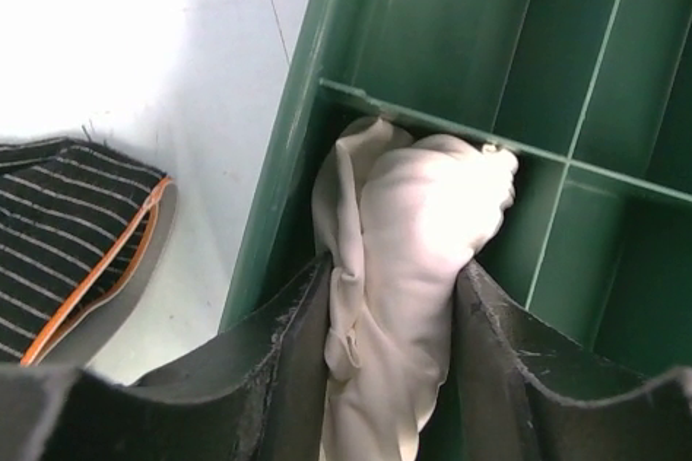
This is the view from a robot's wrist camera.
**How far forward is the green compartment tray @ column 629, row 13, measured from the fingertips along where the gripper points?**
Looks like 9.3 centimetres.

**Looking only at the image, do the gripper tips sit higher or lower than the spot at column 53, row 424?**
The gripper tips are higher in the image.

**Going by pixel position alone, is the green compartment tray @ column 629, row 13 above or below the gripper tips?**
The green compartment tray @ column 629, row 13 appears above the gripper tips in the 2D image.

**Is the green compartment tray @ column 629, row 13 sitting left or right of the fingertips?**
Hmm, right.

